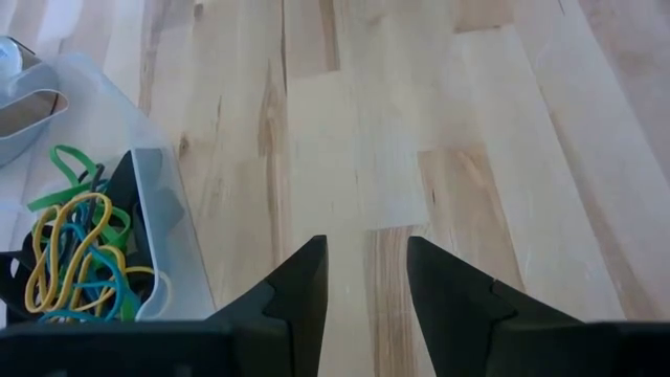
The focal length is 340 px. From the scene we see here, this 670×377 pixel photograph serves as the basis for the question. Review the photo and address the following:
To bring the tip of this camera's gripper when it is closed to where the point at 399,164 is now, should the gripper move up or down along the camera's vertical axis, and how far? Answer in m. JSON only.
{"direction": "up", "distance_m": 0.037}

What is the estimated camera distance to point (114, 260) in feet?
0.632

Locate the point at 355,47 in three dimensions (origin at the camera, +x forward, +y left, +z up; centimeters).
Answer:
(26.5, -1.4, 11.3)

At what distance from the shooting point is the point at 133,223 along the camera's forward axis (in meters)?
0.215

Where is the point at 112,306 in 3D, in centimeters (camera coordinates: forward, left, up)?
(18.8, 12.6, -6.4)

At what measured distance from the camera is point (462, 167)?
215mm

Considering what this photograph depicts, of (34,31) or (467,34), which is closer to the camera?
(467,34)

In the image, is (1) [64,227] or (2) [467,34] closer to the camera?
(1) [64,227]

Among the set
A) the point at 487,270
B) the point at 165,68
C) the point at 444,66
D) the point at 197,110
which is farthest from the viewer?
the point at 165,68

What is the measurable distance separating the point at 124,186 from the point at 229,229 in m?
0.077

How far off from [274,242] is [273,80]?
131mm

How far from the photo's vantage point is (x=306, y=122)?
0.249m

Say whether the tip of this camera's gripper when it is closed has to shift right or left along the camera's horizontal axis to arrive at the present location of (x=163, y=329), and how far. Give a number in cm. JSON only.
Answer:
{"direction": "left", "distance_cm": 2.8}

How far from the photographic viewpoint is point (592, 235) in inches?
7.38

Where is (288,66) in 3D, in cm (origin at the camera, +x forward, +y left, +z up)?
(27.1, 4.0, 10.0)

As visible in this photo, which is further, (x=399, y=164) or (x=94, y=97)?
(x=94, y=97)

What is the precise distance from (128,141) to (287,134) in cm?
13.6

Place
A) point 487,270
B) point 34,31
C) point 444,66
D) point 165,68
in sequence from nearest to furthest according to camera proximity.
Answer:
point 487,270 → point 444,66 → point 165,68 → point 34,31

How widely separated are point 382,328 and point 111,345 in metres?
0.174

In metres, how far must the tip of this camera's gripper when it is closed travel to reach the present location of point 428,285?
0.027

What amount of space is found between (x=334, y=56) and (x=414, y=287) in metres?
0.216

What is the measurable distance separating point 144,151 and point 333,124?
148mm

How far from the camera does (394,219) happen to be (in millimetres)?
211

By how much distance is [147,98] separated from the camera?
11.30 inches

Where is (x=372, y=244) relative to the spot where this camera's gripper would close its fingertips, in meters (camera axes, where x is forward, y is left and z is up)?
(0.099, -0.011, -0.013)

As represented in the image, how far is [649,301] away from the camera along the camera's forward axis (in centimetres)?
17.2

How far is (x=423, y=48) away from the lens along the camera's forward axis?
25.3 cm
